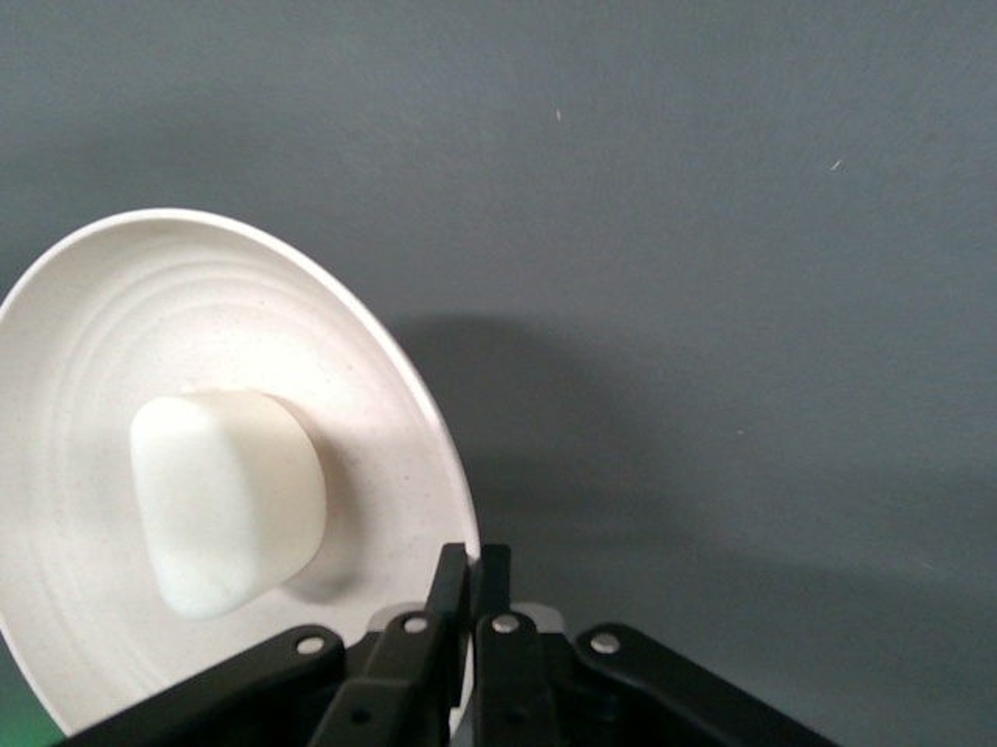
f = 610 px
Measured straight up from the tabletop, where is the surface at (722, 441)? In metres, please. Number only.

0.000

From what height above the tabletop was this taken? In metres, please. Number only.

0.257

